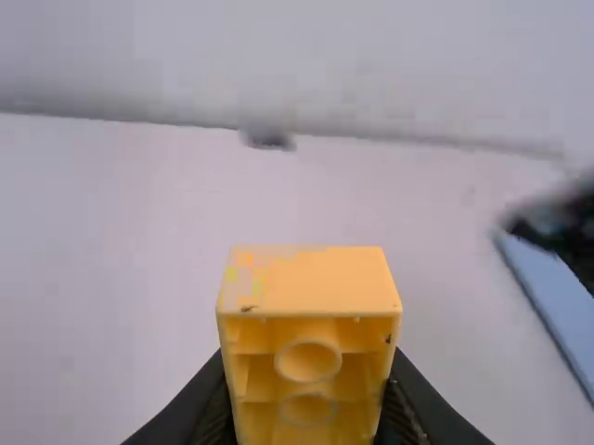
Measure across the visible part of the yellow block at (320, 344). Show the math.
Physical size ≈ 3.3 cm
Edges: (220, 344), (395, 344)
Apparent size = 395 − 220 = 175 px
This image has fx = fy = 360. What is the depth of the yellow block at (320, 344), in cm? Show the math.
Distance = focal length × physical size ÷ apparent size = 360 × 3.3 ÷ 175 = 6.8 cm
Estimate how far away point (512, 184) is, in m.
0.723
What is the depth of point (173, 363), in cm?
28.9
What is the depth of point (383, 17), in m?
0.416
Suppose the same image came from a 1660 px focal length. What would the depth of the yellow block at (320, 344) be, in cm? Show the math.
Distance = focal length × physical size ÷ apparent size = 1660 × 3.3 ÷ 175 = 31.3 cm
